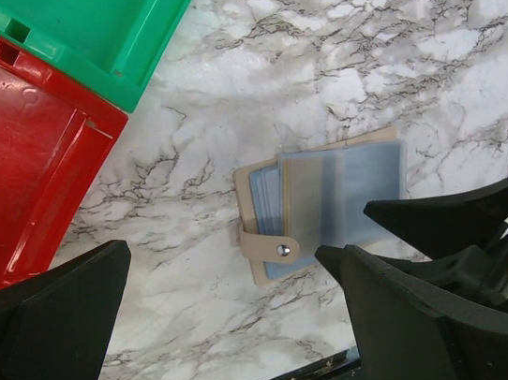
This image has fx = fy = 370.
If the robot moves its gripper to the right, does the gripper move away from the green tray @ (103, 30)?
yes

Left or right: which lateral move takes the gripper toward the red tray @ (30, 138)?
left

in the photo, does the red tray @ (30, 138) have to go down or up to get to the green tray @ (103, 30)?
up

